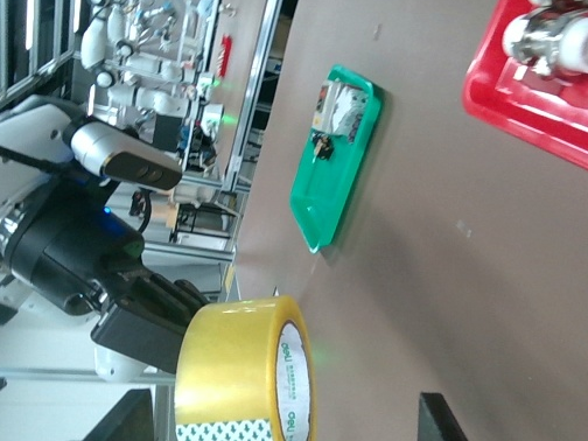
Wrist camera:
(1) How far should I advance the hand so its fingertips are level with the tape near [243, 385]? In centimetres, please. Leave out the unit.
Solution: 7.2
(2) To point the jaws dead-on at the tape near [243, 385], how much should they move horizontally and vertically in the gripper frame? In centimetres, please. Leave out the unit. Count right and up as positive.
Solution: (-2.9, -2.6)
